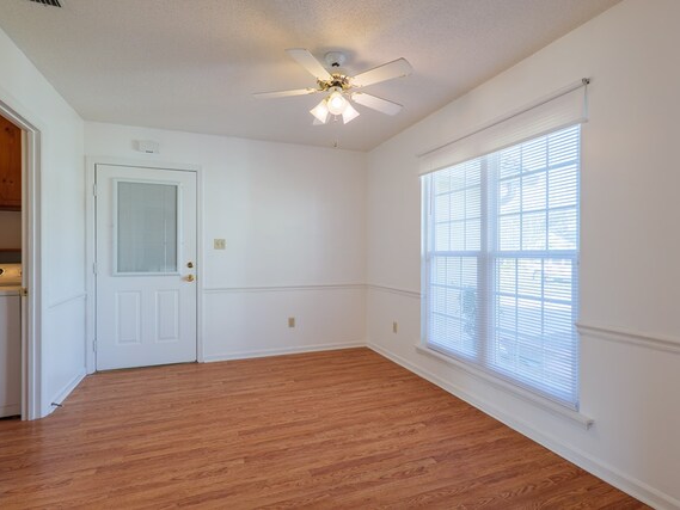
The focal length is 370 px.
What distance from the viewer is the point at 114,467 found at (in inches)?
84.9

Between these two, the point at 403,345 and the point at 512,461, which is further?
the point at 403,345

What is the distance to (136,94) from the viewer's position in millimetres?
3090

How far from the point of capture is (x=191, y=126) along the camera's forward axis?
3839 mm

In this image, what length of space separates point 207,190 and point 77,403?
7.53ft

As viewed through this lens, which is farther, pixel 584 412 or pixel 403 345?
pixel 403 345

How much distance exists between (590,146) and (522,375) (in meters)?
1.51

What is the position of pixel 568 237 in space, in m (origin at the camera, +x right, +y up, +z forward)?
(1.37, 0.11, 2.24)

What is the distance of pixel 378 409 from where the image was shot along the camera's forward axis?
9.66 feet

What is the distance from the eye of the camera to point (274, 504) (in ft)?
6.10

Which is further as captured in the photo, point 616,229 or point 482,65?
point 482,65

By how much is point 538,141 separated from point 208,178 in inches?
127

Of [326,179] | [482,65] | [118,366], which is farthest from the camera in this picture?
[326,179]

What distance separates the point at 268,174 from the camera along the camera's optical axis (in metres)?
4.37

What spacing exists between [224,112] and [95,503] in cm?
302

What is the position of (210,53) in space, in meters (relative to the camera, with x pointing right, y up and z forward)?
(-0.84, 1.32, 2.45)

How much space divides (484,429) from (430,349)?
3.19ft

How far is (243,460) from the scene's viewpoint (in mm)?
2237

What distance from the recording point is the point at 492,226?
9.15 ft

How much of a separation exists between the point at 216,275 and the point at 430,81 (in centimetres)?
290

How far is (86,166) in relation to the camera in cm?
369

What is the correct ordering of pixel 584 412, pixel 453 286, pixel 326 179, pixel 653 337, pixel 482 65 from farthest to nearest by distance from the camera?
pixel 326 179, pixel 453 286, pixel 482 65, pixel 584 412, pixel 653 337

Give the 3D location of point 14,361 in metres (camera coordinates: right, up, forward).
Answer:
(-2.35, -0.77, 2.72)
